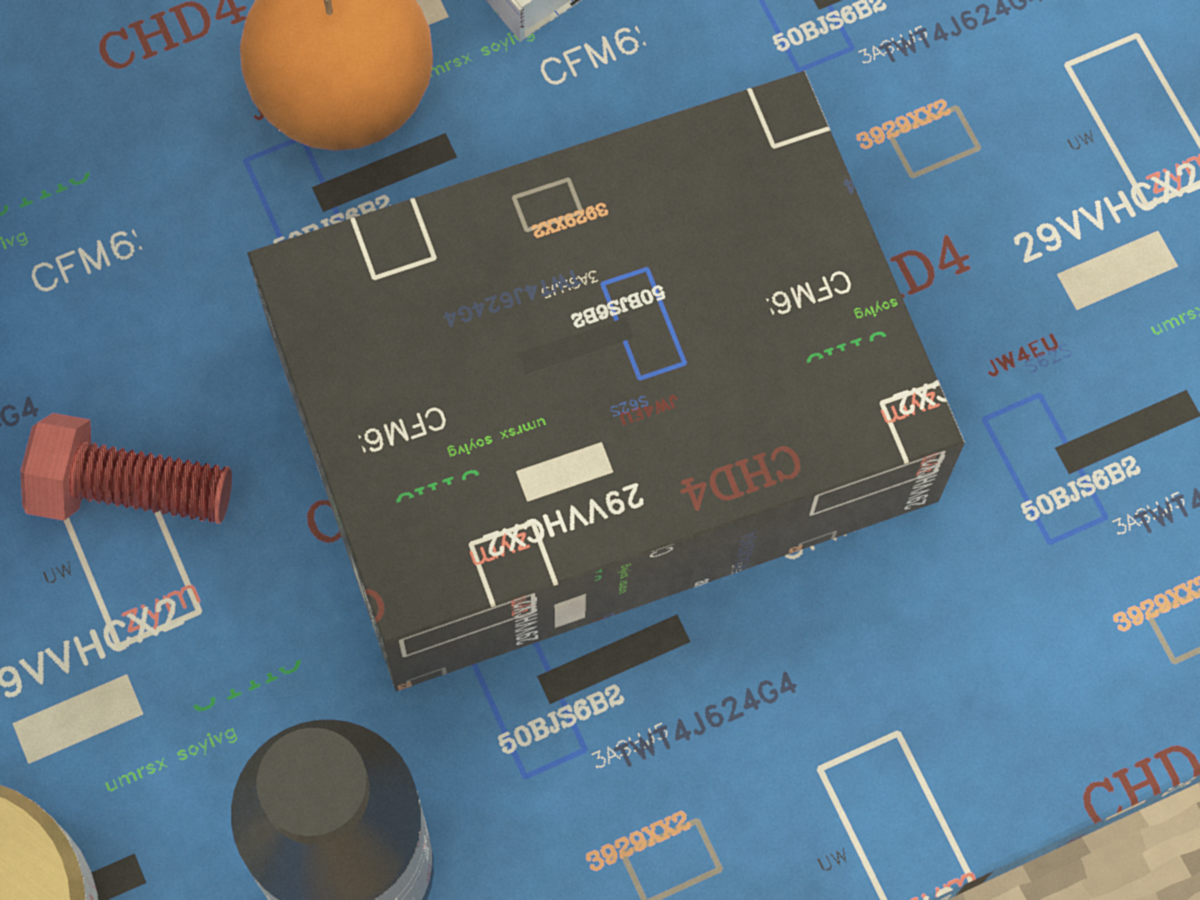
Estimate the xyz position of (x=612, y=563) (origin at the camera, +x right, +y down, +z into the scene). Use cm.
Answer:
(0.4, 3.5, 82.6)

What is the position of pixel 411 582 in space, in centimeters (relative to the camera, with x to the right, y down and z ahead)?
(-5.8, 4.1, 82.3)

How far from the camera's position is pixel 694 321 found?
85.2 cm

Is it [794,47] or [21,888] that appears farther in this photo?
[794,47]

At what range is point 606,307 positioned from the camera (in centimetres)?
85.3

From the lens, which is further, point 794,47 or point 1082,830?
point 794,47

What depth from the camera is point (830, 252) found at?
0.86 meters

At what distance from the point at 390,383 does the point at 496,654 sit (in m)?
0.10

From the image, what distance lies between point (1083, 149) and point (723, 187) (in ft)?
0.50

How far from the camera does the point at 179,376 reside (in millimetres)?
911

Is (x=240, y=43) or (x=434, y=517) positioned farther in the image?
(x=240, y=43)

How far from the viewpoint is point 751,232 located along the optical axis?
0.86 metres

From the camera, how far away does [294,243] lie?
85.9cm

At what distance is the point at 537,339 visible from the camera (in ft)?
2.79

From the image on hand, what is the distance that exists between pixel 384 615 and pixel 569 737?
3.50 inches

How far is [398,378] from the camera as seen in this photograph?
0.84 meters

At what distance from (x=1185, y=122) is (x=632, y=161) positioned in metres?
0.21
